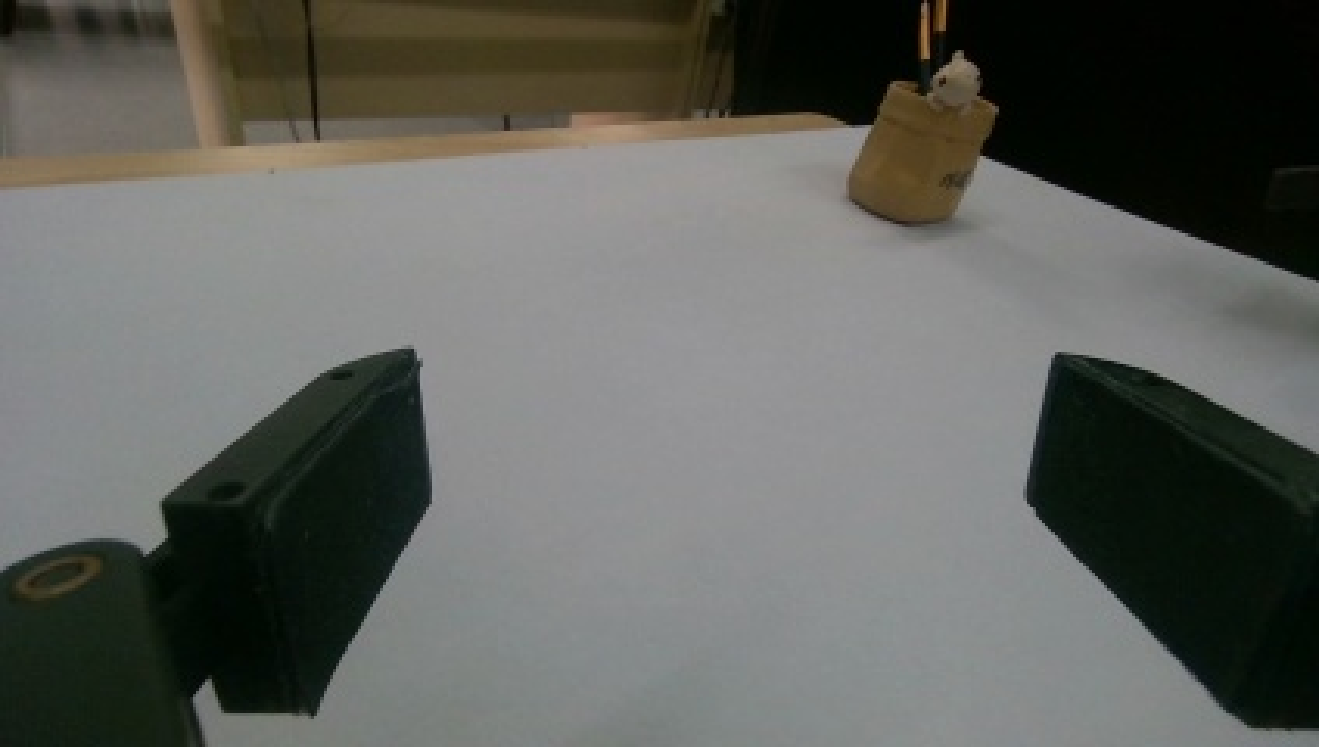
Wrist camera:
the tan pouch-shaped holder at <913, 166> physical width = 73 millimetres
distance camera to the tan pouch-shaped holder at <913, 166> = 435 millimetres
